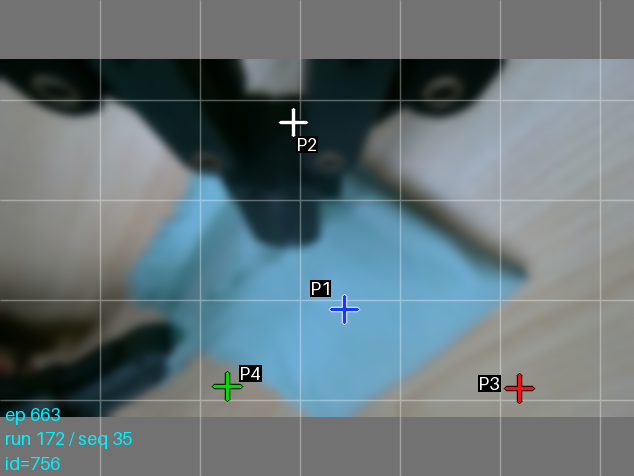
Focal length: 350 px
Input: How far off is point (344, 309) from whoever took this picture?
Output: 142 mm
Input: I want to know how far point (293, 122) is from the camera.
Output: 76 mm
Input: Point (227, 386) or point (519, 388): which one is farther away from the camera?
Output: point (227, 386)
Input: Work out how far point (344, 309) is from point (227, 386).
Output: 114 mm
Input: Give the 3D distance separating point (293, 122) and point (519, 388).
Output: 168 mm
